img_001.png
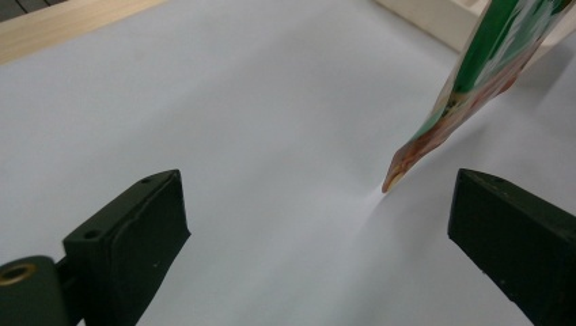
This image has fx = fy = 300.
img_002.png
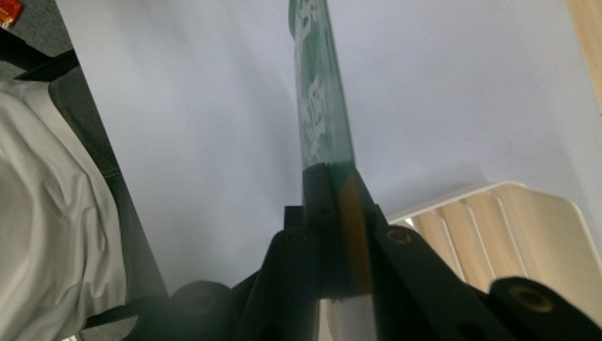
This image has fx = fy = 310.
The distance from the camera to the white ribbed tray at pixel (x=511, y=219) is 296 mm.
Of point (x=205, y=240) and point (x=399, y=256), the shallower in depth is point (x=399, y=256).
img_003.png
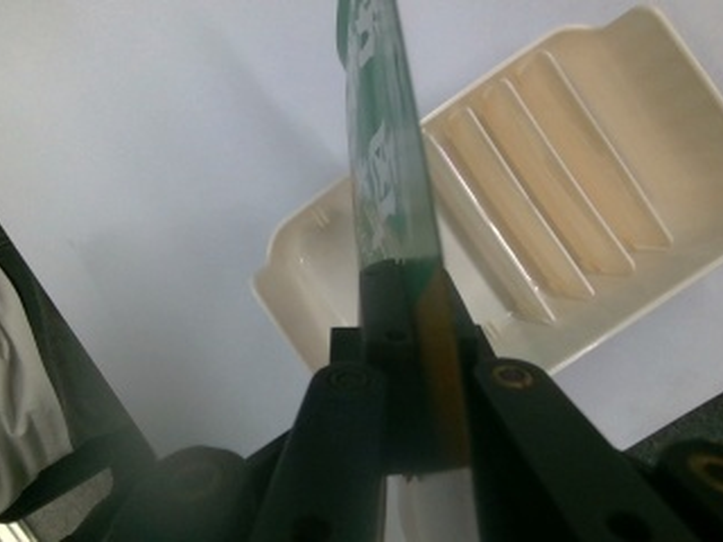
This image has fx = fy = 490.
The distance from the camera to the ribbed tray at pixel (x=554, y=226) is 316 mm.
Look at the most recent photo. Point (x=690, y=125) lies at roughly 259 mm from the camera.
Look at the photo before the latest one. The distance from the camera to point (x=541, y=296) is 56 mm.
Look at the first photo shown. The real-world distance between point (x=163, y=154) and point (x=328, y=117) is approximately 149 mm.
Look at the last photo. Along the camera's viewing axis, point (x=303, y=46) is 325 mm out.
